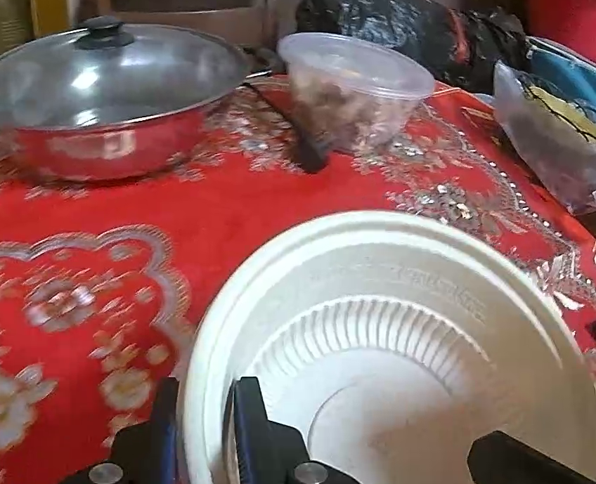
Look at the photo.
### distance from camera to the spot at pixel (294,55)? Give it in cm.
about 40.8 cm

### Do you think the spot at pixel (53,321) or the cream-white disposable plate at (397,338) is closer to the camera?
the cream-white disposable plate at (397,338)

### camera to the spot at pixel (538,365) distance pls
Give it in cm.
about 14.5 cm

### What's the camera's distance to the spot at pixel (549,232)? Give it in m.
about 0.437 m

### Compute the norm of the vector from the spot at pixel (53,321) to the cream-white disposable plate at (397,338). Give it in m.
about 0.208 m

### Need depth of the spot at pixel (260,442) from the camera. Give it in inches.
about 3.4 in

